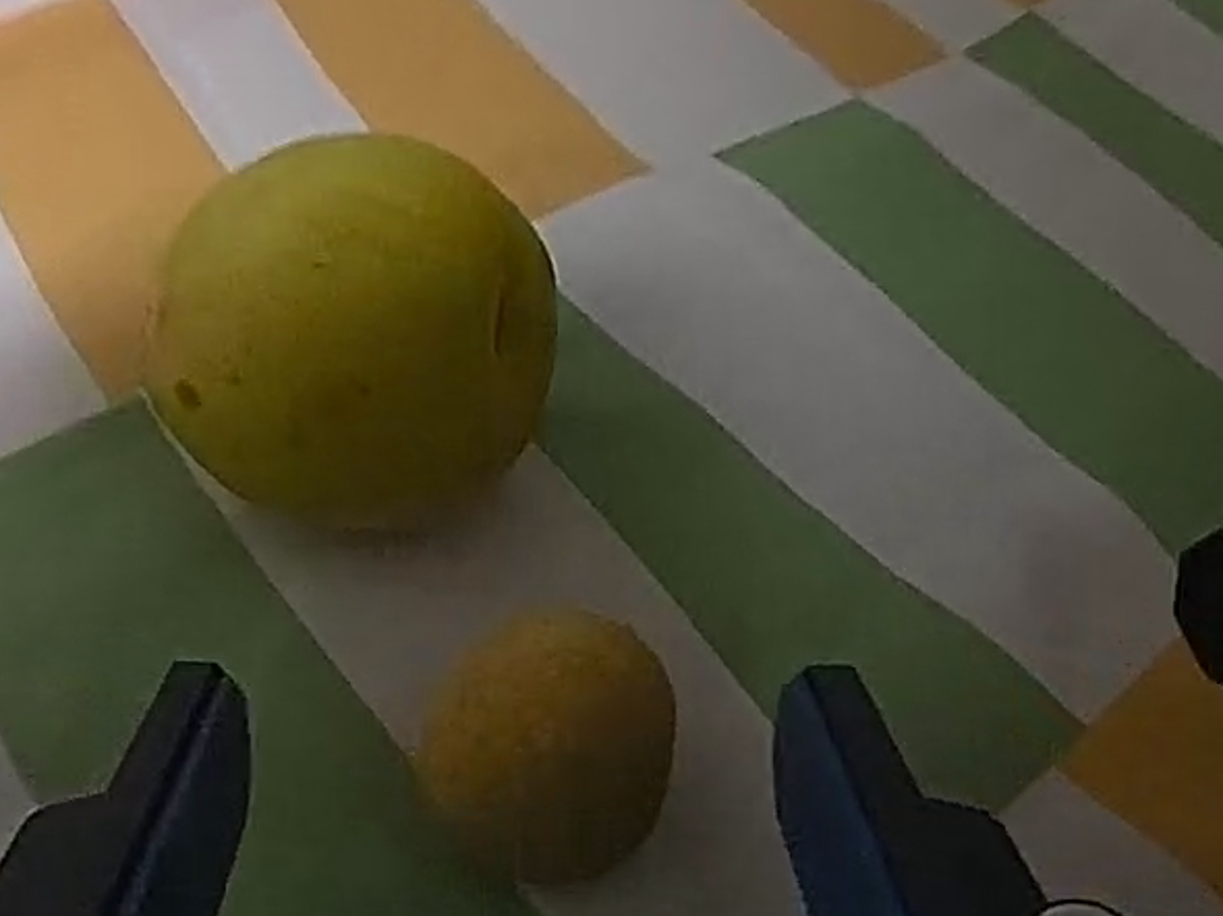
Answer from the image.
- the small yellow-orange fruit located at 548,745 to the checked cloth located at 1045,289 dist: 13 centimetres
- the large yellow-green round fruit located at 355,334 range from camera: 14 centimetres
